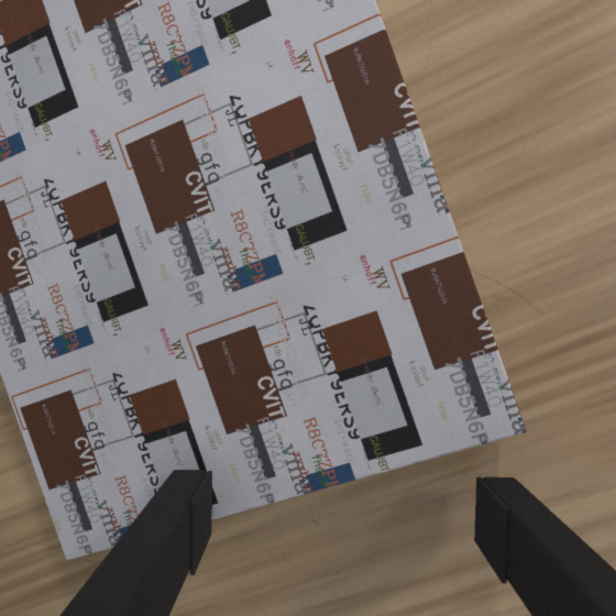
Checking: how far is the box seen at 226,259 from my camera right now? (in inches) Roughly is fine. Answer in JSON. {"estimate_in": 5}
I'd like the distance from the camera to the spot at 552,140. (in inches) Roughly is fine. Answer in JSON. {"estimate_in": 5}
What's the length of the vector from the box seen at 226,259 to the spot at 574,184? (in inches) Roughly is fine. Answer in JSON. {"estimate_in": 4}
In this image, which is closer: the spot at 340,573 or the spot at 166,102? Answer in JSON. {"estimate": "spot at 166,102"}
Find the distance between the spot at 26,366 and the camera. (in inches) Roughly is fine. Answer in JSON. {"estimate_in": 5}
